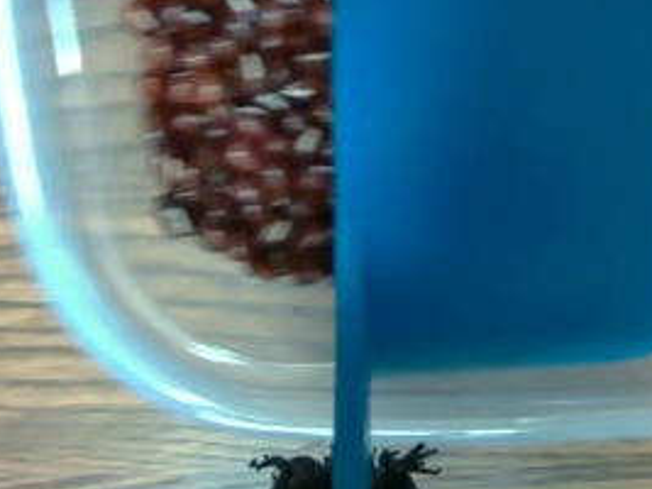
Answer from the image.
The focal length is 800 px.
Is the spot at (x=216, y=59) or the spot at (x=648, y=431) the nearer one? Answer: spot at (x=216, y=59)
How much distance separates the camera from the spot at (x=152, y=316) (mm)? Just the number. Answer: 203
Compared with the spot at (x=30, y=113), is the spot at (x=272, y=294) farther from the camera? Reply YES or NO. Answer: YES
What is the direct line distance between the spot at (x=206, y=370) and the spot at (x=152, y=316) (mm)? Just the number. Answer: 19
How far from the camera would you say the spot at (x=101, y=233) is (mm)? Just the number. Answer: 197
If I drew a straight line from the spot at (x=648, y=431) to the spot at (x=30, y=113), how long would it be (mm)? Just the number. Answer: 164
